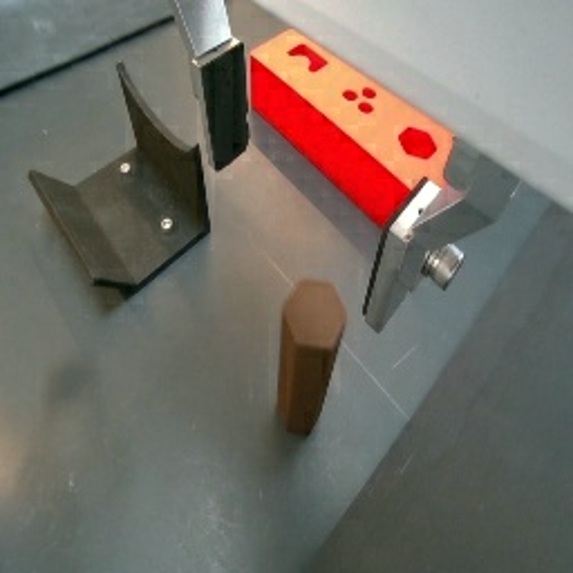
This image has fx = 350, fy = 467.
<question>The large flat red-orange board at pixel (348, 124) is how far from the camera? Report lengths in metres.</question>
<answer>0.32 metres</answer>
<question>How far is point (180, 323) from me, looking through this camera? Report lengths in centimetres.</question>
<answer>28 centimetres</answer>
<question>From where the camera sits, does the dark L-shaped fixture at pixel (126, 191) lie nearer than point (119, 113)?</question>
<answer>Yep</answer>
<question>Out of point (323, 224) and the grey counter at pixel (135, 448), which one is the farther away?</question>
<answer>Point (323, 224)</answer>
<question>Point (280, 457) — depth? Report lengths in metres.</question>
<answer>0.24 metres</answer>
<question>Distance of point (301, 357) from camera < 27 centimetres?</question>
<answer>Yep</answer>
